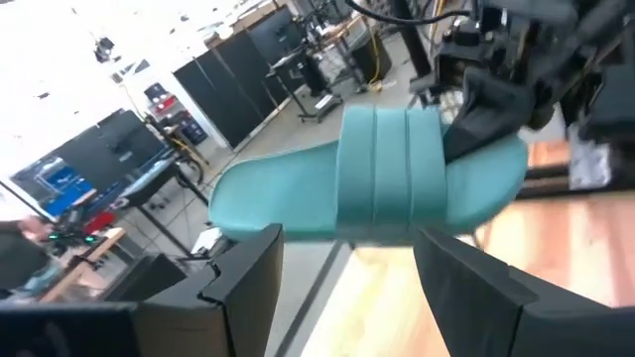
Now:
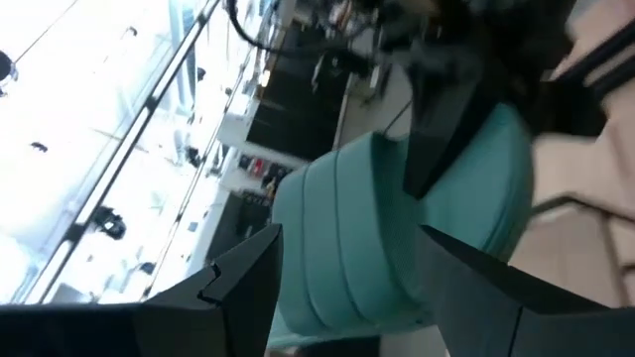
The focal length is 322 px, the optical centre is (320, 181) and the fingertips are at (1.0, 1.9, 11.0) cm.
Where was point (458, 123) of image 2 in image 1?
[492, 133]
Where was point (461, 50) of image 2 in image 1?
[522, 91]
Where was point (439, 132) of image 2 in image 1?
[473, 131]
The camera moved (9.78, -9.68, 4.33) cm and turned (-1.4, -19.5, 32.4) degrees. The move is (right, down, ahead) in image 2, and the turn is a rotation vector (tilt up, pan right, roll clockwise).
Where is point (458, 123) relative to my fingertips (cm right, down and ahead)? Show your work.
Match in image 1: (492, 133)
Lens distortion: small
With the camera's turn undone = (492, 133) rotated by (1.4, 19.5, -32.4) degrees = (589, -33)
Disparity in y = -33 - 123 = -156 px
Pixels from centre = -33 - 181 = -214 px
Depth = (focal length * move down - pixels from centre * move ahead) / disparity = (322 * (-9.68) - (-214) * 4.33) / (-156) = (-3116.96 - (-926.62)) / (-156) = -2190.34 / (-156) = 14.0 cm
Right of the camera = (x - centre x) * depth / focal length = (458 - 320) * 14.0 / 322 = 6.0 cm
Down from the camera = (y - centre y) * depth / focal length = (123 - 181) * 14.0 / 322 = -2.5 cm
Offset = (right, down, depth) - fingertips = (6.0, -2.5, 14.0) - (1.0, 1.9, 11.0) = (5.0, -4.4, 3.0) cm
Would closing now pinch that exact spot? no
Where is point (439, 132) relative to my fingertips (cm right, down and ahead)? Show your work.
Match in image 1: (473, 131)
Lens distortion: small
With the camera's turn undone = (473, 131) rotated by (1.4, 19.5, -32.4) degrees = (562, -18)
Disparity in y = -18 - 132 = -150 px
Pixels from centre = -18 - 181 = -199 px
Depth = (focal length * move down - pixels from centre * move ahead) / disparity = (322 * (-9.68) - (-199) * 4.33) / (-150) = (-3116.96 - (-861.67)) / (-150) = -2255.29 / (-150) = 15.0 cm
Right of the camera = (x - centre x) * depth / focal length = (439 - 320) * 15.0 / 322 = 5.5 cm
Down from the camera = (y - centre y) * depth / focal length = (132 - 181) * 15.0 / 322 = -2.3 cm
Offset = (right, down, depth) - fingertips = (5.5, -2.3, 15.0) - (1.0, 1.9, 11.0) = (4.5, -4.2, 4.0) cm
Would closing now pinch that exact spot? no
